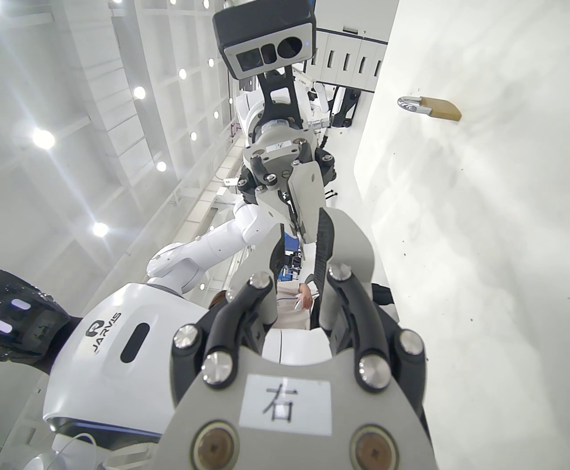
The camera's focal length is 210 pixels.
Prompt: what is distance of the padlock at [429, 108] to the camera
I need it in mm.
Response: Close to 221 mm.

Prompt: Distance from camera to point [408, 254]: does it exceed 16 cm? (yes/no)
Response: Yes.

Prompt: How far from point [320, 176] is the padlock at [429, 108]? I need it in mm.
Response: 159 mm

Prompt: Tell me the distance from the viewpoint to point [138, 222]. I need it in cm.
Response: I'd say 385.9 cm.

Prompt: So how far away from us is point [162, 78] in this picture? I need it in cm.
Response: I'd estimate 353.8 cm.

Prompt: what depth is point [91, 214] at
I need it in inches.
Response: 117.7 in.

